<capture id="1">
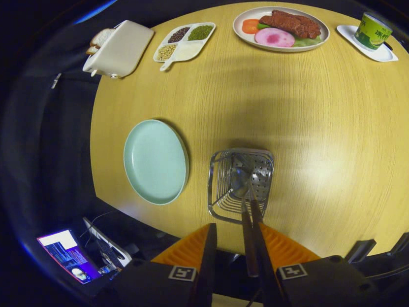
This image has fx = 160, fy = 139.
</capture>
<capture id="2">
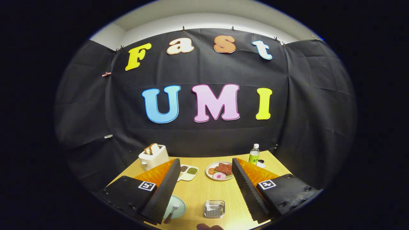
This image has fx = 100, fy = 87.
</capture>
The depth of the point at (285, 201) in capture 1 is 23.8 cm.
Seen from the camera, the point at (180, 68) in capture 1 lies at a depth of 33.3 cm.
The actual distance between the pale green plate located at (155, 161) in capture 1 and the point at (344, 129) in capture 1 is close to 39.1 cm.
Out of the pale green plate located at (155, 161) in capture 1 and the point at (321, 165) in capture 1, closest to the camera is the point at (321, 165) in capture 1.
